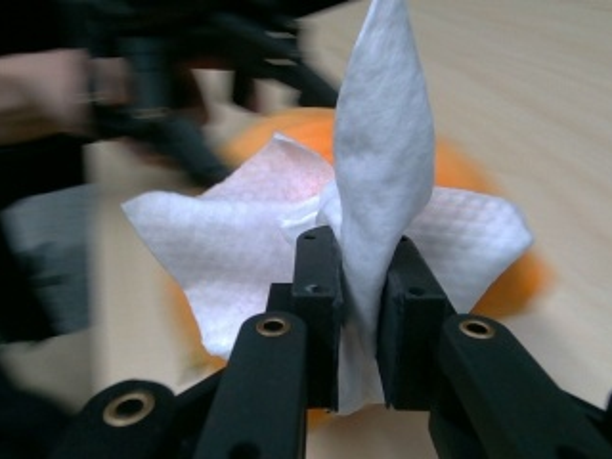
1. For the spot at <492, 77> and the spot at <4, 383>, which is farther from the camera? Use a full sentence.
Between the spot at <492, 77> and the spot at <4, 383>, the object deeper in the scene is the spot at <492, 77>.
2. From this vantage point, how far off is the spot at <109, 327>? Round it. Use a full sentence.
The spot at <109, 327> sits 22cm from the camera.
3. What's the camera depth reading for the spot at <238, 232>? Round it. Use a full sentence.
The camera is separated from the spot at <238, 232> by 11cm.
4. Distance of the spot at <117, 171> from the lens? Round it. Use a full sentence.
The camera depth at the spot at <117, 171> is 34cm.
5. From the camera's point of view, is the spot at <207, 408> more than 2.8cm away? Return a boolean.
true
